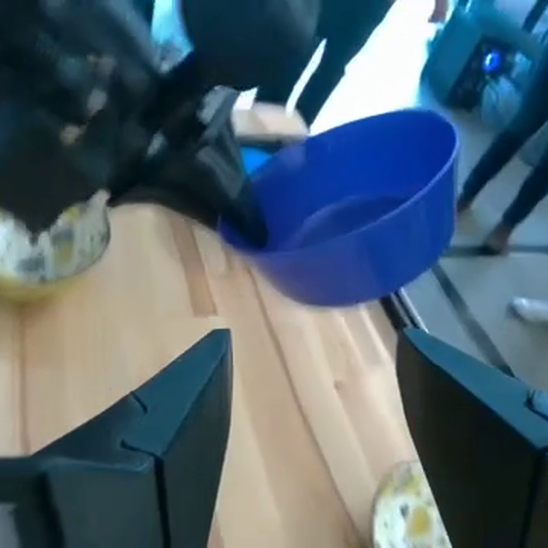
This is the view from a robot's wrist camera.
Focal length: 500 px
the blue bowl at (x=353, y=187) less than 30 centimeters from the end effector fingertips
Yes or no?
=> Yes.
